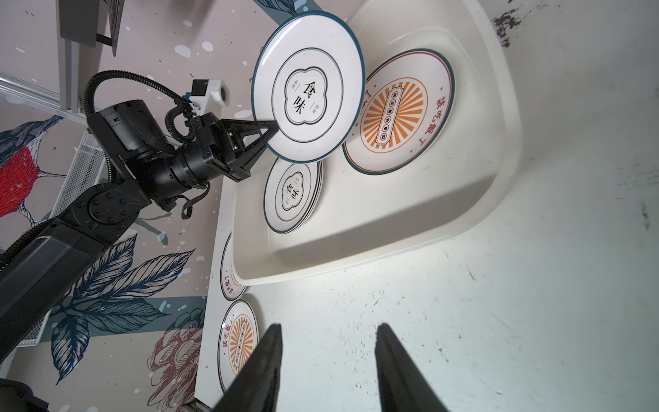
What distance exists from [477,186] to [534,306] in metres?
0.114

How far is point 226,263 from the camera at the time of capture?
64.2 cm

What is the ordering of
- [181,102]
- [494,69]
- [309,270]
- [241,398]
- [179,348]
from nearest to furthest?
[241,398]
[494,69]
[309,270]
[181,102]
[179,348]

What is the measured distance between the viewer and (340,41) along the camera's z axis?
284 mm

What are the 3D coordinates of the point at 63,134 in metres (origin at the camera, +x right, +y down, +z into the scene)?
(-0.709, -0.170, 0.619)

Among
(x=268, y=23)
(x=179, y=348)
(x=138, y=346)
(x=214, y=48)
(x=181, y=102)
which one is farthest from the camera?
(x=179, y=348)

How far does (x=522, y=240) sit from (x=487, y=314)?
74mm

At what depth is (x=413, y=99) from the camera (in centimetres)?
32.0

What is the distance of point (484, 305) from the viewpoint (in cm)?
22.7

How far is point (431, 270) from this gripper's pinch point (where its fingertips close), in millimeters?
212

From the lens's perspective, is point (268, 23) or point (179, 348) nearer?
point (268, 23)

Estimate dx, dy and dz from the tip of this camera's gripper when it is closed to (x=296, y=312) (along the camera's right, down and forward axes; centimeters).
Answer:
(-5.5, 13.2, 31.6)

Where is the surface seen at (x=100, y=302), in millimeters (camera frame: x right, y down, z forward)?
(-585, 240, 591)

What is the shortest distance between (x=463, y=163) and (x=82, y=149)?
85.4cm

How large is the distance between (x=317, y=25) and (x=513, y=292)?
35.4 centimetres

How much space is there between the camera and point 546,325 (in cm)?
19.4

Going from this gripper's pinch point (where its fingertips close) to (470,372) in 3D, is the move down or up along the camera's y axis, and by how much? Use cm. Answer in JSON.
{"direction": "down", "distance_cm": 10.3}

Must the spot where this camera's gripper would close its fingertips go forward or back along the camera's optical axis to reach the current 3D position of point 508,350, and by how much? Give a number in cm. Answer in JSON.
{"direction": "forward", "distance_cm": 11.3}

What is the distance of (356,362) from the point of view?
30.8 centimetres

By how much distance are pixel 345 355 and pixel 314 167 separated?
0.285 metres

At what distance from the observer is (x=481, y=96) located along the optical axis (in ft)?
0.867

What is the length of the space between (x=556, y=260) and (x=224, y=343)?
63.2 centimetres

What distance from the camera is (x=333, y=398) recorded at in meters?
0.322

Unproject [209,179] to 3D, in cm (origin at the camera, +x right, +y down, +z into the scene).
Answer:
(-17.4, -3.2, 33.9)

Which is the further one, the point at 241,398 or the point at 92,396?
the point at 92,396

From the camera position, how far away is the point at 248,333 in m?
0.497

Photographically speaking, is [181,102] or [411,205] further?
[181,102]
